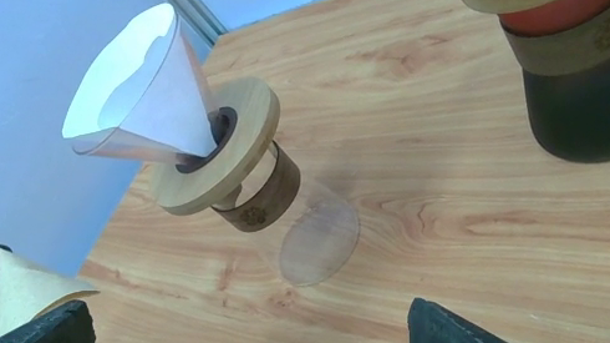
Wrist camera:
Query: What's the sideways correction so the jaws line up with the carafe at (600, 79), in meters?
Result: 0.206 m to the right
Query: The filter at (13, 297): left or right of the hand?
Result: left
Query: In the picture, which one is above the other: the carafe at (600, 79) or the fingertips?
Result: the carafe at (600, 79)
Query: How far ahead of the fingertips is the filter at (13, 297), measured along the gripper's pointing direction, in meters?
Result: 0.026 m
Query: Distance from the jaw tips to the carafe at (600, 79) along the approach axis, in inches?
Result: 7.4 in
